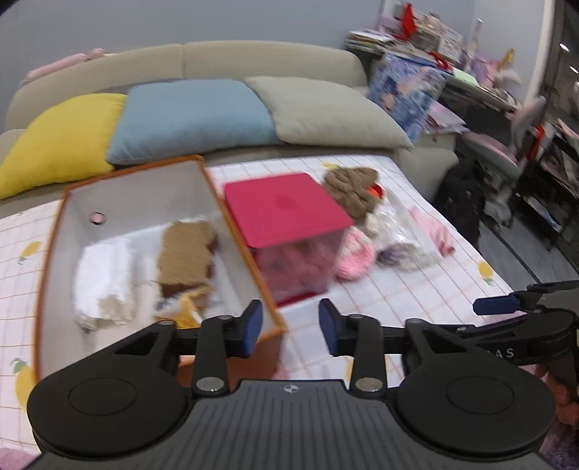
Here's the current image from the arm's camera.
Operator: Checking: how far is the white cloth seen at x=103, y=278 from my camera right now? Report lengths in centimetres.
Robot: 26.8 centimetres
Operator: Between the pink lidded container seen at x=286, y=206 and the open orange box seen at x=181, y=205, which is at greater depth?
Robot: the open orange box
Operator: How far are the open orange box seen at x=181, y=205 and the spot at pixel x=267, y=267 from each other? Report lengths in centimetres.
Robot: 21.4 centimetres
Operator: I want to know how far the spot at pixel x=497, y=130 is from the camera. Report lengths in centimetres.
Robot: 147.1 centimetres
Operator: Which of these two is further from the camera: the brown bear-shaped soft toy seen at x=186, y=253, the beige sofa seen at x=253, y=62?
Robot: the beige sofa
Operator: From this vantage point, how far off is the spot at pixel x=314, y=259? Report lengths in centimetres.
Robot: 29.9 centimetres
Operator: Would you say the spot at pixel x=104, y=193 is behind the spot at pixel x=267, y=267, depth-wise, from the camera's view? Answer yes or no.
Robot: yes
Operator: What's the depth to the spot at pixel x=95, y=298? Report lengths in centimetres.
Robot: 24.7 centimetres
